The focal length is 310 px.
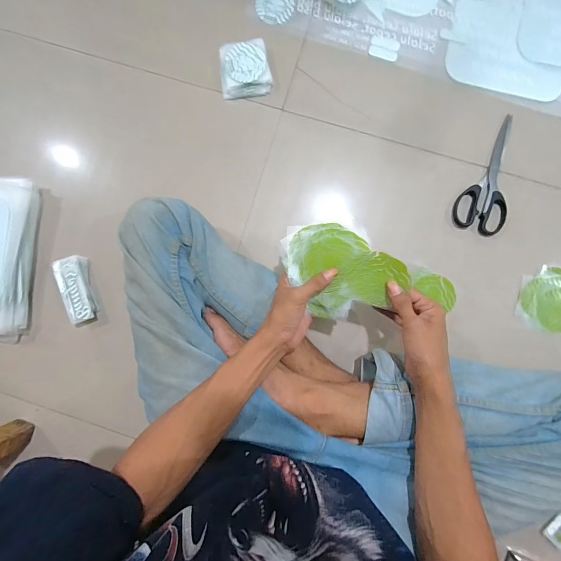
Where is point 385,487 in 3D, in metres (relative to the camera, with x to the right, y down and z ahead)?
(0.129, 0.255, 0.388)

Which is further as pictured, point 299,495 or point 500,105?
point 500,105

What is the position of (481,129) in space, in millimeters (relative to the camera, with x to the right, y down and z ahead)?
(338, -254, 527)

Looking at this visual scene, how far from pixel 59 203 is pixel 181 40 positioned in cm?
37.2

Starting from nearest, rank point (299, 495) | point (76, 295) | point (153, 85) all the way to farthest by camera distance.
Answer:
point (299, 495), point (76, 295), point (153, 85)

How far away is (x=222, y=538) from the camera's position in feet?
0.873

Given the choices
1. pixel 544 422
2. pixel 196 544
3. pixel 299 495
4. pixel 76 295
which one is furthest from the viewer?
pixel 76 295

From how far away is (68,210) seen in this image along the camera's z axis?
1.804ft

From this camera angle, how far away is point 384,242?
0.534 m

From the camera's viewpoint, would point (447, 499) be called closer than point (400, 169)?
Yes

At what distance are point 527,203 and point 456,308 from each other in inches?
7.91

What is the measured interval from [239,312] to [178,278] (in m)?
0.092

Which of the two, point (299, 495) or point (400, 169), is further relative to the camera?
point (400, 169)

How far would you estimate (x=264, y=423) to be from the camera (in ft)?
1.306

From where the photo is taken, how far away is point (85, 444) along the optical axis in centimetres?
50.8

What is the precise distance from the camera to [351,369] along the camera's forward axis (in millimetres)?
505

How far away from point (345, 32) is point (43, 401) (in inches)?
32.38

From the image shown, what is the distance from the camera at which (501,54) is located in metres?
0.547

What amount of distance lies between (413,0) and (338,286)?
1.795 ft

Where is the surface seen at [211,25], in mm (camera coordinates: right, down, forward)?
(-128, -470, 579)

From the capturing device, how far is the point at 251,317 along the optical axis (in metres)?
0.435

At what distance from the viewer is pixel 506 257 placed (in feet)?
1.670

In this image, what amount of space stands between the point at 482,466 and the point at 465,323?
212 mm
